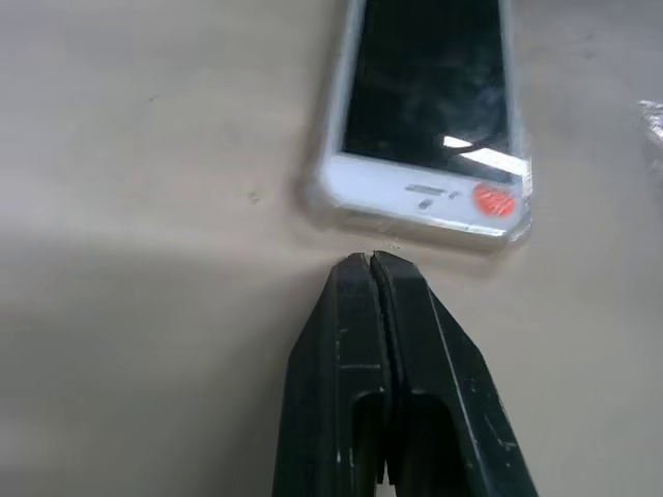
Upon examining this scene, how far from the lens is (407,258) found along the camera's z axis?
0.108m

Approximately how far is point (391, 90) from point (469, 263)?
0.058 meters

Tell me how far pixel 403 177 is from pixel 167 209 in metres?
0.063

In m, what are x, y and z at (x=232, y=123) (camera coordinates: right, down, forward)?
(-0.028, -0.036, 0.117)

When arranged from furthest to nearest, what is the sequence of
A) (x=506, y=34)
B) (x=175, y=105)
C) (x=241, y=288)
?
(x=506, y=34), (x=175, y=105), (x=241, y=288)

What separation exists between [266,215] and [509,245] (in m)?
0.066

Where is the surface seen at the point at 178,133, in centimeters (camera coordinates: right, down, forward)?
(-4.3, -3.3, 11.5)

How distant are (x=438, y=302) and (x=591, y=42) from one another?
14.8 centimetres

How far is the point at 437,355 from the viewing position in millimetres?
62

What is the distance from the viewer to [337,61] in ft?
0.432

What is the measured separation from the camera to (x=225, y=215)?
10.5cm

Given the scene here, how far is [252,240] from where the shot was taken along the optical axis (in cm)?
10.3

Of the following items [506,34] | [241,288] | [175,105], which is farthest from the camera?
[506,34]

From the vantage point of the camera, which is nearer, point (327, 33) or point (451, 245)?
point (451, 245)

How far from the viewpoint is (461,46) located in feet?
0.445

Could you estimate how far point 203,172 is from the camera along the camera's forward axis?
0.110 meters

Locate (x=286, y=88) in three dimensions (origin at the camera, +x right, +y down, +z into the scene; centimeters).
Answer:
(-1.4, -5.0, 12.5)

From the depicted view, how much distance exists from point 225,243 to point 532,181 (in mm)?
89

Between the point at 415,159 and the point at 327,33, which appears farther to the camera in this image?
the point at 327,33

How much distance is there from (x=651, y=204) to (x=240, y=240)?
122 millimetres

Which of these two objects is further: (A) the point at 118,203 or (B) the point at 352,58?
(B) the point at 352,58

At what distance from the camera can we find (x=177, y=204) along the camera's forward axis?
105 mm

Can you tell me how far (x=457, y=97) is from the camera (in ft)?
0.414
